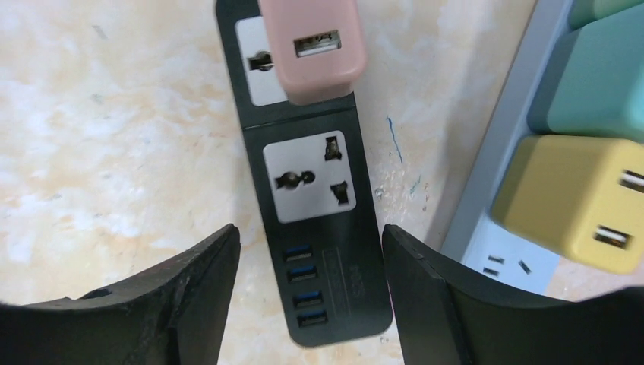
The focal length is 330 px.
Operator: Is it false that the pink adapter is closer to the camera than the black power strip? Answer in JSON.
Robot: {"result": "no"}
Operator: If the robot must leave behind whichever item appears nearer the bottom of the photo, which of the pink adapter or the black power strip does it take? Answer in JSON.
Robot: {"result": "the pink adapter"}
